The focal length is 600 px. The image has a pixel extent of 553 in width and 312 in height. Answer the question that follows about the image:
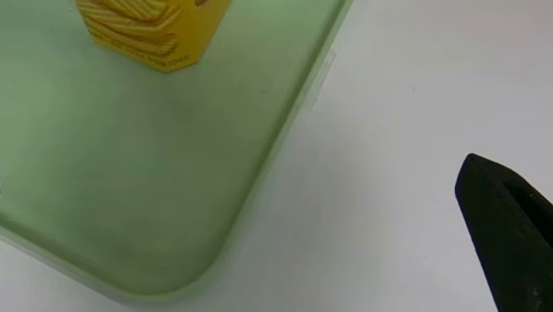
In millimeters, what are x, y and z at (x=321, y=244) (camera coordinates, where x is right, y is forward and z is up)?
(18, 259, -38)

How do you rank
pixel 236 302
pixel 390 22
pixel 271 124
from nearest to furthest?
pixel 236 302, pixel 271 124, pixel 390 22

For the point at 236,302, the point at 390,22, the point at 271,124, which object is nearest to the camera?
the point at 236,302

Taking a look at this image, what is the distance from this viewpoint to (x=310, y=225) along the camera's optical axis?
0.261 metres

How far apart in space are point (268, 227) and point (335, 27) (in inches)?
3.83

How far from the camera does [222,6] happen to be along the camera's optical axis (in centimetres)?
27.5

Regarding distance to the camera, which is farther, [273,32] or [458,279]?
[273,32]

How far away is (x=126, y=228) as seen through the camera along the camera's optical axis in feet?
0.834

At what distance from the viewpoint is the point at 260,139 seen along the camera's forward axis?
270 mm

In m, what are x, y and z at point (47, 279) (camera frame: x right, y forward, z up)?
(-0.099, 0.247, -0.054)

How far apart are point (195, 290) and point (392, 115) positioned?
115 millimetres

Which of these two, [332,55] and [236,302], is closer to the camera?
[236,302]

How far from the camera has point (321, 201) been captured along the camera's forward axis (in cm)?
26.5

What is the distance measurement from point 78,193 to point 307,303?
0.360 ft

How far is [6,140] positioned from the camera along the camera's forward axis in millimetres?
263

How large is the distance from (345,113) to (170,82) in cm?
8.0

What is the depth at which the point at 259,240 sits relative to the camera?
258mm

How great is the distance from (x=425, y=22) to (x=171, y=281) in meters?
0.164

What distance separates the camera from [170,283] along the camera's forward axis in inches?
9.78

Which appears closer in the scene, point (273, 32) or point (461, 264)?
point (461, 264)

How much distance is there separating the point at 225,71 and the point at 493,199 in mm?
188

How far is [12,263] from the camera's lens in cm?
24.8

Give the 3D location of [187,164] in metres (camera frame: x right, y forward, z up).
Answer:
(-0.040, 0.264, -0.004)
